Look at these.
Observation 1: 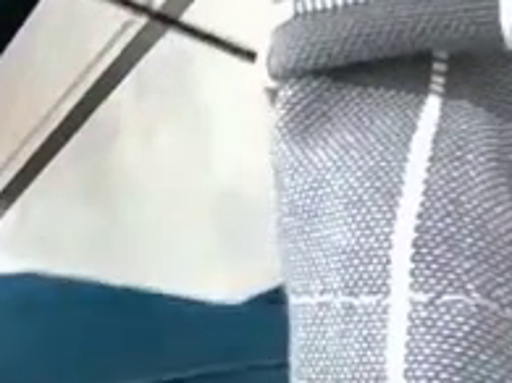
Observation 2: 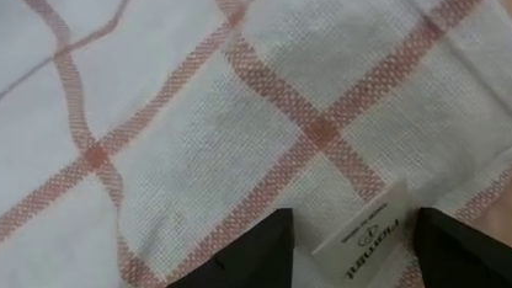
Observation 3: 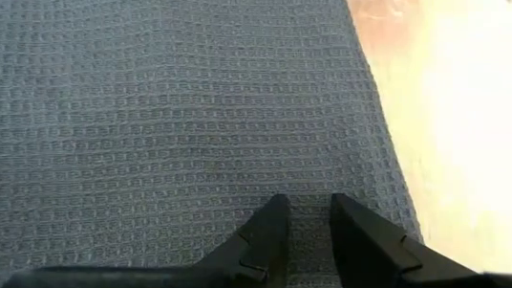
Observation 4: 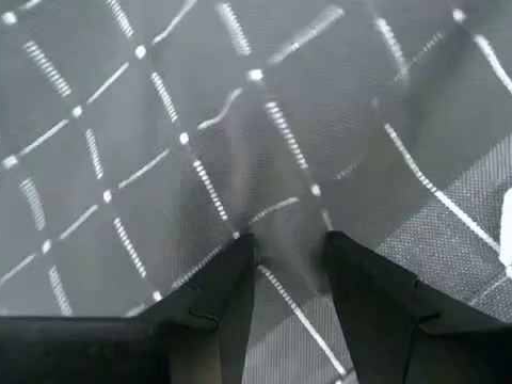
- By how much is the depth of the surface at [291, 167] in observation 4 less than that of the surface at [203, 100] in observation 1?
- 1.64 metres.
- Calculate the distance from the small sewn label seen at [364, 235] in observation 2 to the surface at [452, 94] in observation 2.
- About 0.04 metres.
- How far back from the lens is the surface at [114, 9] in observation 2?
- About 0.17 metres.
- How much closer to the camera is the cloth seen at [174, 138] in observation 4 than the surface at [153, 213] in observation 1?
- 1.70 metres.
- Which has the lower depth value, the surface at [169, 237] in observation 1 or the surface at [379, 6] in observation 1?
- The surface at [379, 6] in observation 1.
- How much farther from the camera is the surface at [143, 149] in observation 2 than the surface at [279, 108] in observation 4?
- 0.02 metres.
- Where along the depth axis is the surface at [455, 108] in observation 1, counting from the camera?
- About 0.10 metres.
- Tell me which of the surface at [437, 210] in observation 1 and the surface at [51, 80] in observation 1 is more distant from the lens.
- The surface at [51, 80] in observation 1.
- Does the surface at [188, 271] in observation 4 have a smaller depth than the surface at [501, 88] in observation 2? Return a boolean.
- False
